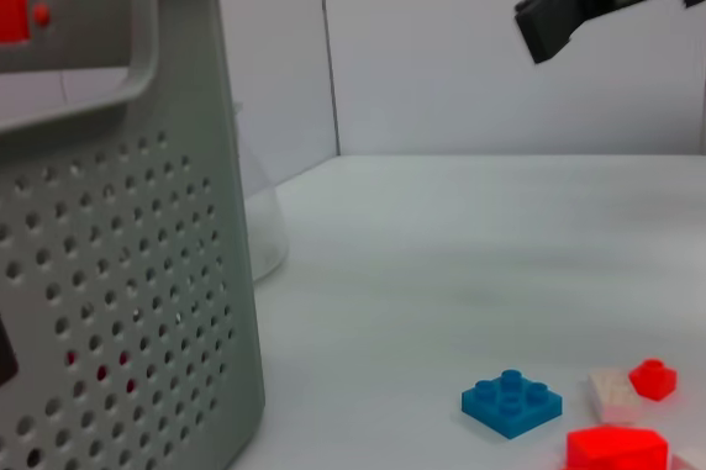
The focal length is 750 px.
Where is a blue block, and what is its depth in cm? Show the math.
Pixel: (511, 404)
Endpoints: (477, 383), (544, 422)
Span in pixels = √((544 - 477)² + (422 - 383)²) = 78 px
Real span ≈ 3.3 cm
Distance from the camera = focal length · real span / span in pixels = 750 · 3.3 / 78 = 31.7 cm
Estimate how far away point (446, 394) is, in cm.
35.9
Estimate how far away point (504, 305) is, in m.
0.450
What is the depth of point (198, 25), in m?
0.257
